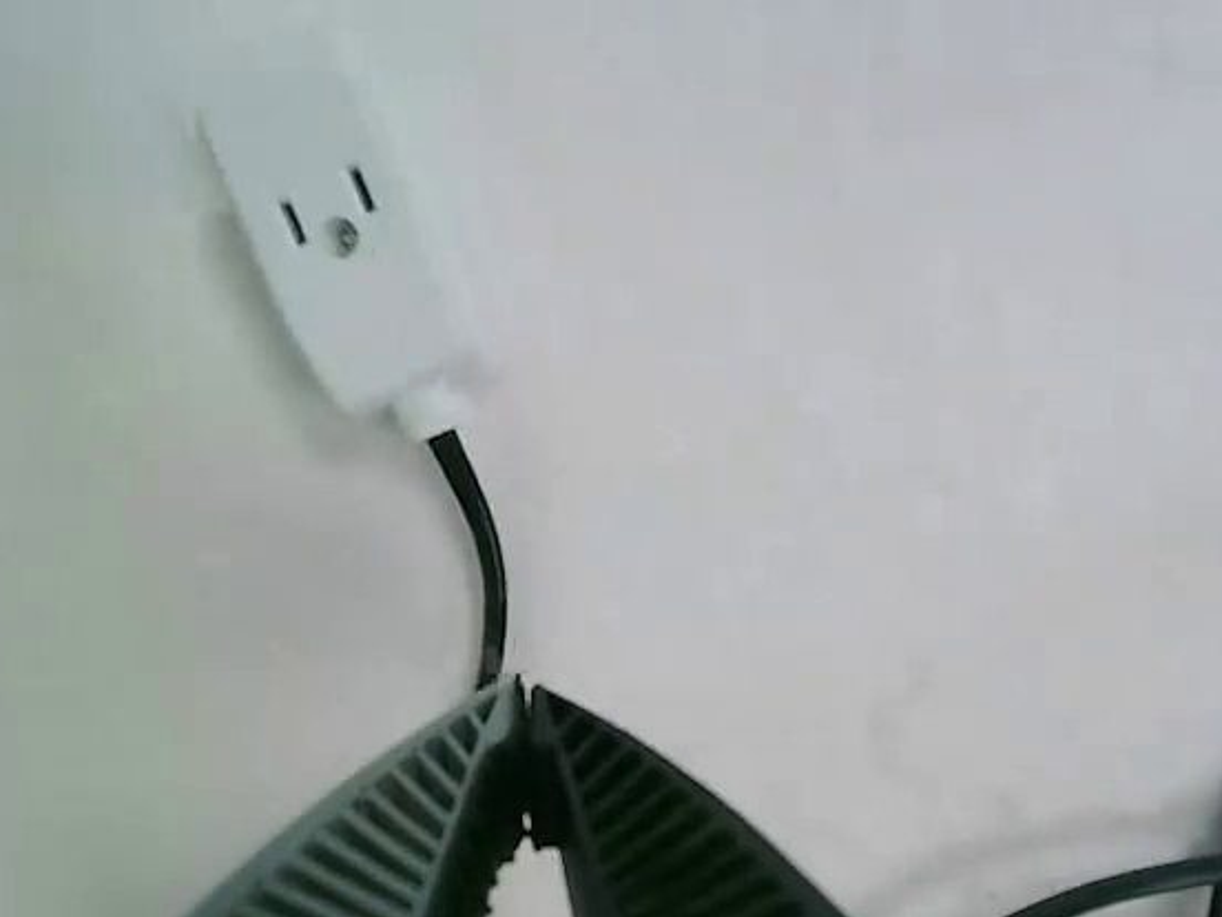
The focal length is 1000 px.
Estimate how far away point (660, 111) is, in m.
0.161
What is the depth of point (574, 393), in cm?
16.8
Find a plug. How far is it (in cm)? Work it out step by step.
Position in the image: (311, 178)
Endpoints: (267, 73), (423, 438)
Apparent span = √((423 − 267)² + (438 − 73)²) = 397 px
Actual span ≈ 6.6 cm
Distance = focal length × actual span / apparent span = 1000 × 6.6 / 397 = 16.6 cm
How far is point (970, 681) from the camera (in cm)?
16.4
